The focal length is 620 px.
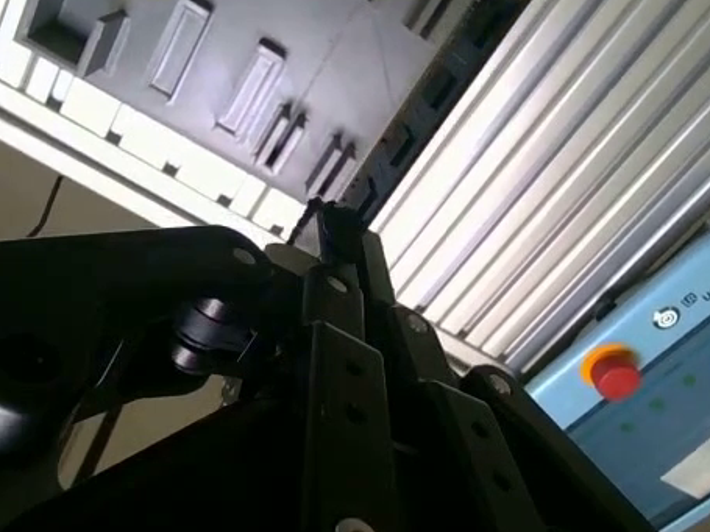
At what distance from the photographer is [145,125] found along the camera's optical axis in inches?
14.77

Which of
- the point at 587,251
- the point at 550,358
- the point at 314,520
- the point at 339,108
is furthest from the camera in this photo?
the point at 550,358

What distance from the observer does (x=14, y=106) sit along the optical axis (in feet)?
1.201

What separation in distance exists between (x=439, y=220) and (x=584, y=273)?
0.370 ft

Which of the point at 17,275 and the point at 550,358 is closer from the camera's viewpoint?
the point at 17,275

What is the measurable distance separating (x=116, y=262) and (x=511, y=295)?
0.386 metres

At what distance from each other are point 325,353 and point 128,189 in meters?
0.340

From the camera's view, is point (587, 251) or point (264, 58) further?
point (587, 251)

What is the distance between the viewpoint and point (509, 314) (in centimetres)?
45.4

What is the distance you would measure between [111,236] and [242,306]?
2.4 centimetres

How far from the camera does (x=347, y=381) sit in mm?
87

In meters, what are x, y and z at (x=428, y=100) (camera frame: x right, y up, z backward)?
(0.018, 0.042, -0.158)

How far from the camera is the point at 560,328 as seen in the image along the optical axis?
1.513ft

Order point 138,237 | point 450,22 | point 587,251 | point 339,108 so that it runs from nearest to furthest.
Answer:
point 138,237 → point 450,22 → point 339,108 → point 587,251

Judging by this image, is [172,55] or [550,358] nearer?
[172,55]

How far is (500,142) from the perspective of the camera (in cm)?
39.2

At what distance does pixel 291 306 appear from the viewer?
0.112 meters

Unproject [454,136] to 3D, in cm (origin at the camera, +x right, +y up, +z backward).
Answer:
(6.2, 8.1, -39.0)

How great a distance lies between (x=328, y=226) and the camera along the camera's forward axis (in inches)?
5.88

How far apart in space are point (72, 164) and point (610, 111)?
337 mm

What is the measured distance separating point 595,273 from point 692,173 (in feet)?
0.287

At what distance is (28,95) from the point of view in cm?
36.5

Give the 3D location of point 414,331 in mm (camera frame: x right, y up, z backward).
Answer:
(11, -13, -121)
